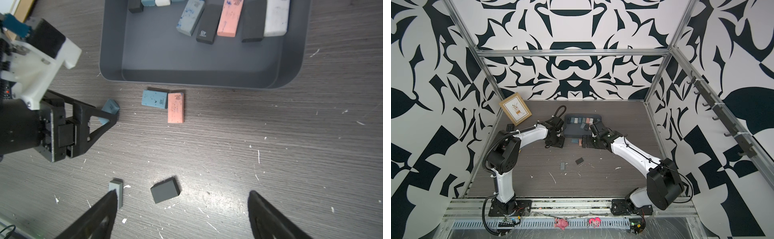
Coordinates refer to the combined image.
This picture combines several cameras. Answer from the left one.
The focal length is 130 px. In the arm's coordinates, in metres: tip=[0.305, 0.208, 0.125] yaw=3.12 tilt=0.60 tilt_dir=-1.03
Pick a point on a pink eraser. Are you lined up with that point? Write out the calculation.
Pink eraser: at (175, 107)
Where the gripper would land if lowered straight down: (211, 160)
Offset right in the image ≈ -0.053 m
Offset up in the image ≈ 0.073 m
Image right, in the arm's axes = (cos(yaw), sin(yaw)) = (cos(3.12), sin(3.12)) = (-1.000, 0.022)
Image up, in the arm's axes = (-sin(yaw), cos(yaw)) = (-0.022, -1.000)
Move = offset right × image right + offset up × image up = -0.053 × (-1.000, 0.022) + 0.073 × (-0.022, -1.000) = (0.051, -0.074) m
New position = tip + move = (0.305, 0.208) + (0.051, -0.074) = (0.356, 0.134) m
Length of the move = √(0.051² + (-0.074)²) = 0.090 m
Lined up (within 0.02 m)? 0.090 ≥ 0.02, so no
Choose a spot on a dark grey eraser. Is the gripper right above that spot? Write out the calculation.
Dark grey eraser: at (165, 190)
Where the gripper would land if lowered straight down: (211, 160)
Offset right in the image ≈ -0.071 m
Offset up in the image ≈ -0.049 m
Image right, in the arm's axes = (cos(yaw), sin(yaw)) = (cos(3.12), sin(3.12)) = (-1.000, 0.022)
Image up, in the arm's axes = (-sin(yaw), cos(yaw)) = (-0.022, -1.000)
Move = offset right × image right + offset up × image up = -0.071 × (-1.000, 0.022) + (-0.049) × (-0.022, -1.000) = (0.072, 0.047) m
New position = tip + move = (0.305, 0.208) + (0.072, 0.047) = (0.377, 0.255) m
Length of the move = √(0.072² + 0.047²) = 0.086 m
Lined up (within 0.02 m)? 0.086 ≥ 0.02, so no
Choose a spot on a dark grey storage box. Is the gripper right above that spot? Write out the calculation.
Dark grey storage box: at (207, 61)
Where the gripper would land if lowered straight down: (211, 160)
Offset right in the image ≈ -0.006 m
Offset up in the image ≈ 0.136 m
Image right, in the arm's axes = (cos(yaw), sin(yaw)) = (cos(3.12), sin(3.12)) = (-1.000, 0.022)
Image up, in the arm's axes = (-sin(yaw), cos(yaw)) = (-0.022, -1.000)
Move = offset right × image right + offset up × image up = -0.006 × (-1.000, 0.022) + 0.136 × (-0.022, -1.000) = (0.003, -0.136) m
New position = tip + move = (0.305, 0.208) + (0.003, -0.136) = (0.308, 0.072) m
Length of the move = √(0.003² + (-0.136)²) = 0.136 m
Lined up (within 0.02 m)? 0.136 ≥ 0.02, so no
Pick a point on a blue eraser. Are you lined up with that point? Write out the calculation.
Blue eraser: at (154, 99)
Where the gripper would land if lowered straight down: (211, 160)
Offset right in the image ≈ -0.090 m
Offset up in the image ≈ 0.086 m
Image right, in the arm's axes = (cos(yaw), sin(yaw)) = (cos(3.12), sin(3.12)) = (-1.000, 0.022)
Image up, in the arm's axes = (-sin(yaw), cos(yaw)) = (-0.022, -1.000)
Move = offset right × image right + offset up × image up = -0.090 × (-1.000, 0.022) + 0.086 × (-0.022, -1.000) = (0.088, -0.088) m
New position = tip + move = (0.305, 0.208) + (0.088, -0.088) = (0.393, 0.120) m
Length of the move = √(0.088² + (-0.088)²) = 0.124 m
Lined up (within 0.02 m)? 0.124 ≥ 0.02, so no
